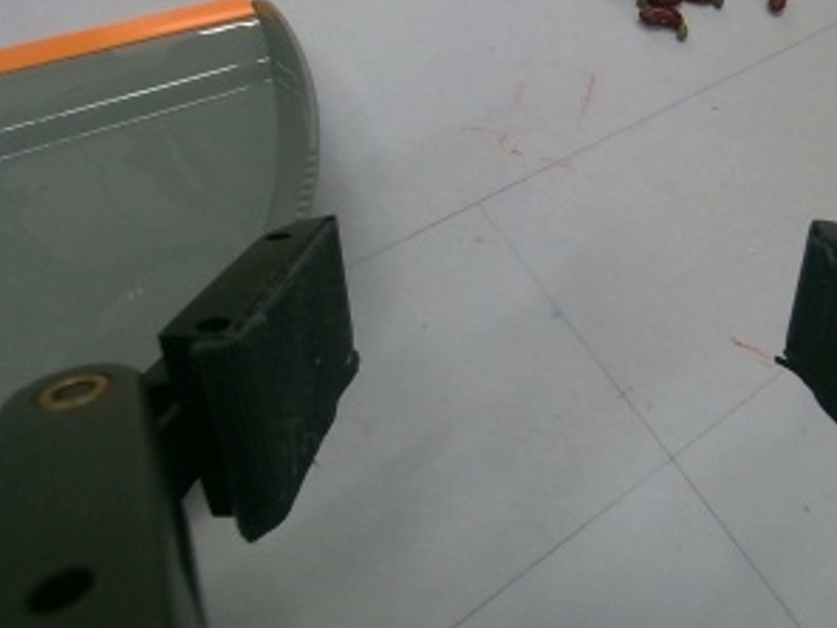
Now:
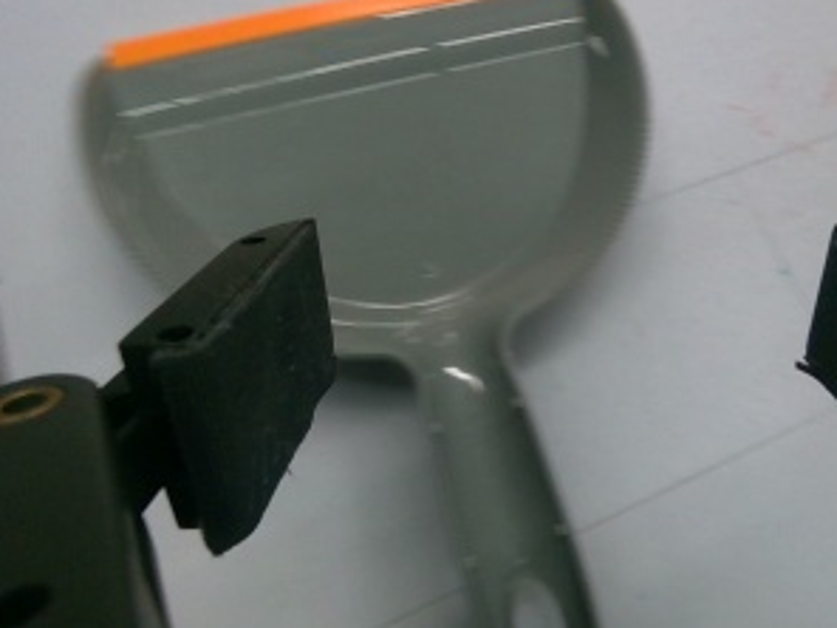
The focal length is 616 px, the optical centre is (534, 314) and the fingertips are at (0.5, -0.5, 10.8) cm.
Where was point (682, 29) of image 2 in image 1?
[401, 50]
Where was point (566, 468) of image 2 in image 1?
out of view
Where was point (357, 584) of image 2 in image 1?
out of view
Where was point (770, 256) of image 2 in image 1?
[537, 296]
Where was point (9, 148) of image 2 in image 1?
out of view
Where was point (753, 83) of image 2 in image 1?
[493, 99]
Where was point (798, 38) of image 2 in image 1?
[540, 45]
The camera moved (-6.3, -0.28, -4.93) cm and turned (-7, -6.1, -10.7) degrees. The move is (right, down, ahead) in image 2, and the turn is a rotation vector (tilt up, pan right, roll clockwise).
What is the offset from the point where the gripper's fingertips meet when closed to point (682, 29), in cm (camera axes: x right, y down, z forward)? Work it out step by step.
In image 1: (401, 50)
Lens distortion: small
Corrected for the turn = (401, 50) rotated by (7, 6.1, 10.7) degrees = (522, -55)
Disparity in x = 522 − 682 = -160 px
Pixels from centre = 522 − 534 = -12 px
Depth = (focal length × move right − pixels from centre × move ahead) / disparity = (616 × (-6.3) − (-12) × (-4.93)) / (-160) = (-3880.8 − 59.16) / (-160) = -3939.96 / (-160) = 24.6 cm
Right of the camera = (x − centre x) × depth / focal length = (682 − 534) × 24.6 / 616 = 5.9 cm
Down from the camera = (y − centre y) × depth / focal length = (29 − 314) × 24.6 / 616 = -11.4 cm
Offset = (right, down, depth) − fingertips = (5.9, -11.4, 24.6) − (0.5, -0.5, 10.8) = (5.4, -10.9, 13.8) cm
Would closing now pinch that exact spot? no
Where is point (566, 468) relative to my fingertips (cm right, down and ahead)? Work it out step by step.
In image 1: out of view, so can't triangulate
Estimated depth ≈ 19.1 cm
Right of the camera = (x − centre x) × depth / focal length = (566 − 534) × 19.1 / 616 = 1.0 cm
Down from the camera = (y − centre y) × depth / focal length = (468 − 314) × 19.1 / 616 = 4.8 cm
Offset = (right, down, depth) − fingertips = (1.0, 4.8, 19.1) − (0.5, -0.5, 10.8) = (0.5, 5.3, 8.3) cm
Would closing now pinch that exact spot? no
